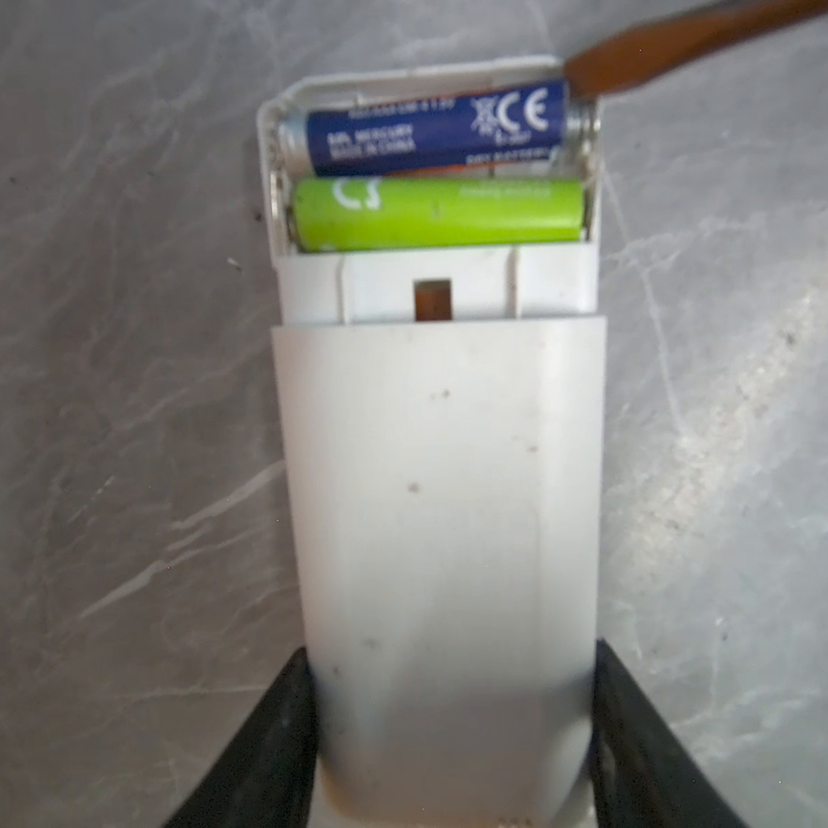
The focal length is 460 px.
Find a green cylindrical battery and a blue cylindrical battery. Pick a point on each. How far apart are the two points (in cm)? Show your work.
Green cylindrical battery: at (437, 214), depth ≈ 6.8 cm
Blue cylindrical battery: at (430, 130), depth ≈ 6.8 cm
Difference in the image plane ≈ 1.2 cm
Depth difference = 6.8 - 6.8 = 0.0 cm
Straight-line distance = sqrt(difference in the image plane^2 + depth difference^2) = sqrt(1.2^2 + 0.0^2) = 1.2 cm
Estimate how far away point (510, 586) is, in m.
0.075
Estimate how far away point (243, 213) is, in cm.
8.7
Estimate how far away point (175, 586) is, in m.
0.112
